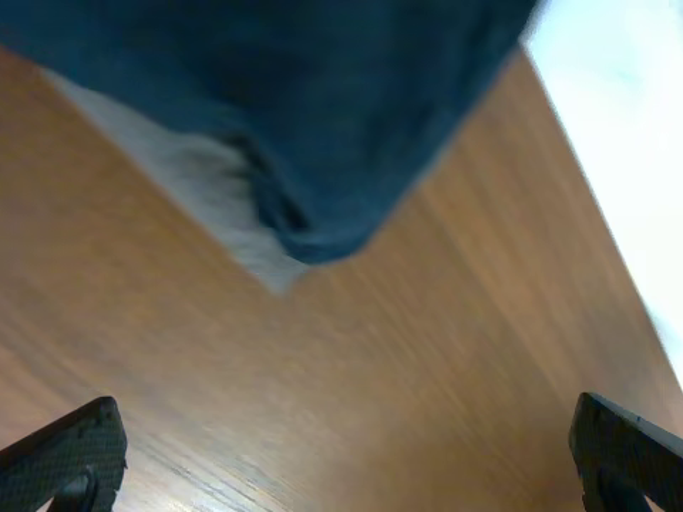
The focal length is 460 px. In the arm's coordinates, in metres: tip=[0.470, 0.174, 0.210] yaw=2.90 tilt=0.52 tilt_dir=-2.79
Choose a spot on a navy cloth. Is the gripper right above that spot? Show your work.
Navy cloth: at (336, 84)
Going straight down, the gripper lands at: (197, 253)
Gap right in the picture ≈ 0.079 m
Gap up in the picture ≈ 0.105 m
Picture right, in the arm's axes = (cos(yaw), sin(yaw)) = (cos(2.90), sin(2.90)) = (-0.971, 0.239)
Picture up, in the arm's axes = (-sin(yaw), cos(yaw)) = (-0.239, -0.971)
Move = gap right × picture right + gap up × picture up = 0.079 × (-0.971, 0.239) + 0.105 × (-0.239, -0.971) = (-0.102, -0.083) m
New position = tip + move = (0.470, 0.174) + (-0.102, -0.083) = (0.368, 0.091) m
Distance to move = √((-0.102)² + (-0.083)²) = 0.132 m
Lined up (within 0.02 m)? 0.132 ≥ 0.02, so no
